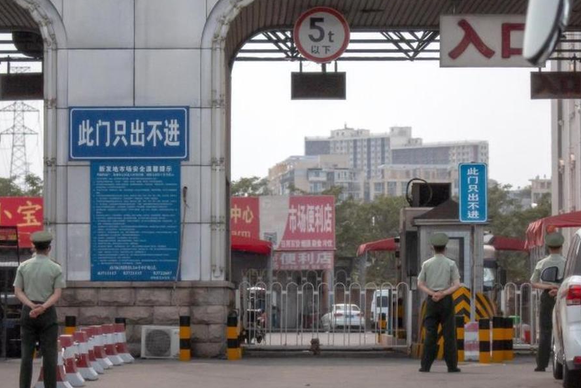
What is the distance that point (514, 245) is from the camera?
159ft

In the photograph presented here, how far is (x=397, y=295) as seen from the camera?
1077 inches

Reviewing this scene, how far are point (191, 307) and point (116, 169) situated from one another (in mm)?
2368

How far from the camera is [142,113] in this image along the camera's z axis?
2265 centimetres

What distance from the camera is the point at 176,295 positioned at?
22.6 meters

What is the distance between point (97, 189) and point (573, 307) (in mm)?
10416

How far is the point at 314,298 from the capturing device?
27782 millimetres

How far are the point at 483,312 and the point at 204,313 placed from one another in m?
4.66

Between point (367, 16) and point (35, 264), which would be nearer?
point (35, 264)

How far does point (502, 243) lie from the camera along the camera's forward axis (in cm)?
4799

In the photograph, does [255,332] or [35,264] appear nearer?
[35,264]

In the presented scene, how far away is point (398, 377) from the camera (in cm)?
1802

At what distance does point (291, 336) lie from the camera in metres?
37.8

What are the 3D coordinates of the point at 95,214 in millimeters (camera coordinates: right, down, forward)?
(-2920, 314, 22600)

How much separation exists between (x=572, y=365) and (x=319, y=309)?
13126mm

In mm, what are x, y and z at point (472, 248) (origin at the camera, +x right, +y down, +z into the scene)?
(2954, 893, 24437)

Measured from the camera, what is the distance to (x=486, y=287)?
37855 millimetres

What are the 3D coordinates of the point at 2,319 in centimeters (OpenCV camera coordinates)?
(-442, 192, 2312)

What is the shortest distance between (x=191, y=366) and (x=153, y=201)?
3.09m

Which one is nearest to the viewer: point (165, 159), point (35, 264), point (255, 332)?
point (35, 264)

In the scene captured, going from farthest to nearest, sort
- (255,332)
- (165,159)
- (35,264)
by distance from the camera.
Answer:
(255,332)
(165,159)
(35,264)

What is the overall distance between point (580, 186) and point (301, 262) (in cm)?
1646
